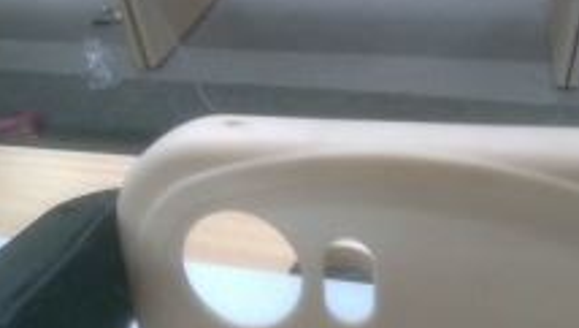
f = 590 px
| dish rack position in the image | Can't see any dish rack. |
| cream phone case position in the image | <434, 310> |
